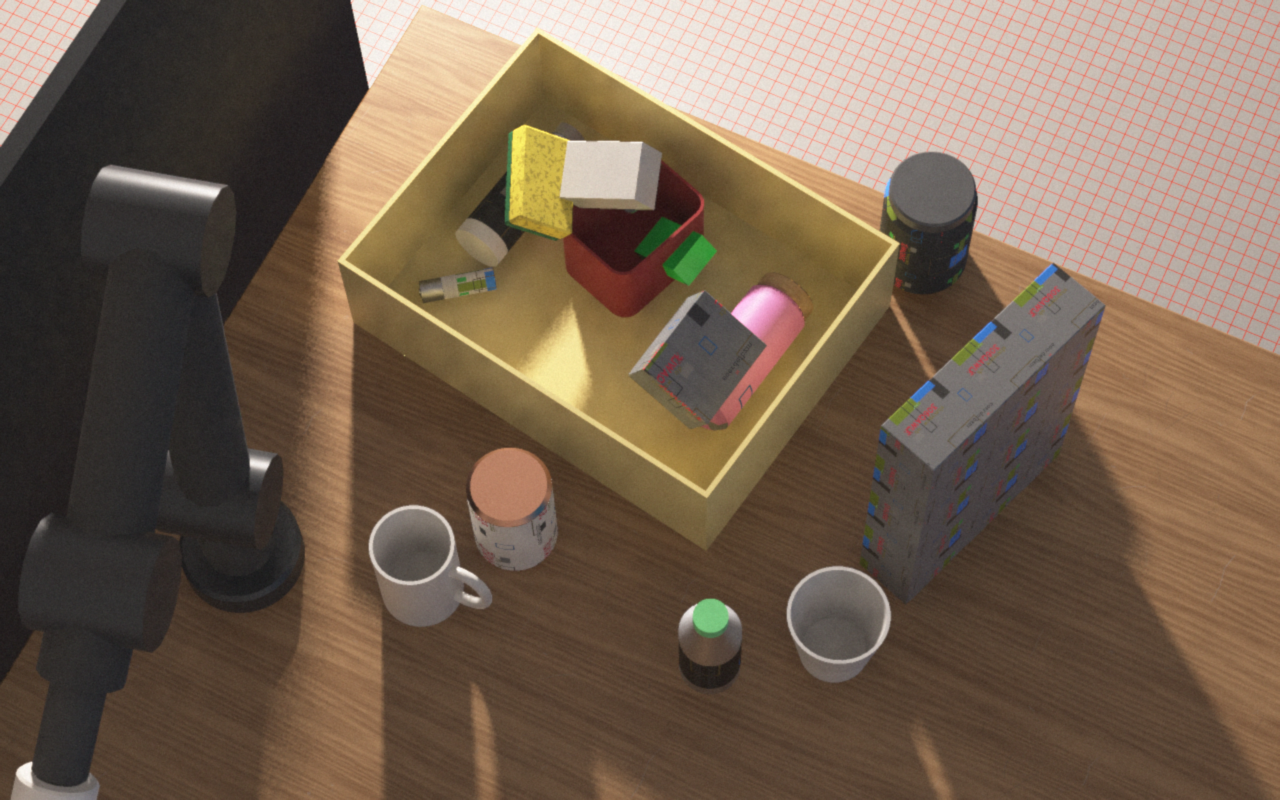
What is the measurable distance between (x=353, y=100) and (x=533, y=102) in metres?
0.35

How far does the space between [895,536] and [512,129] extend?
23.01 inches

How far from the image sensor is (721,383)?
2284 mm

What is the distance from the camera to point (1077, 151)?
3.32 metres

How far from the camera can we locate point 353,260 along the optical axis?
234.3 cm

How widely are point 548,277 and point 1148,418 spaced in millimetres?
568

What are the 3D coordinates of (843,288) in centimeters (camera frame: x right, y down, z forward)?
(19.0, -10.4, 243.6)

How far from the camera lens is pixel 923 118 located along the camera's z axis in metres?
3.35

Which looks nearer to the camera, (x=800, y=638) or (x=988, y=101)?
(x=800, y=638)

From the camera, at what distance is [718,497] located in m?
2.26

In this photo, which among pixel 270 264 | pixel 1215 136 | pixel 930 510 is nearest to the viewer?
pixel 930 510

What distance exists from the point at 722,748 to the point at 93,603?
662 millimetres

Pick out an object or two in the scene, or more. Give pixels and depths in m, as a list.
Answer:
- bin (618, 238): 2.460 m
- block (611, 175): 2.336 m

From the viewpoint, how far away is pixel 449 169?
2.42 meters

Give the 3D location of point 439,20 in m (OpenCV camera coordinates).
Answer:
(-0.198, -0.374, 2.575)

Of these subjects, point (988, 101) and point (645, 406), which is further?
point (988, 101)

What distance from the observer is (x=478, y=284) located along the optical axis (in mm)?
2425

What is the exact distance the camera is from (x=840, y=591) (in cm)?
225.7
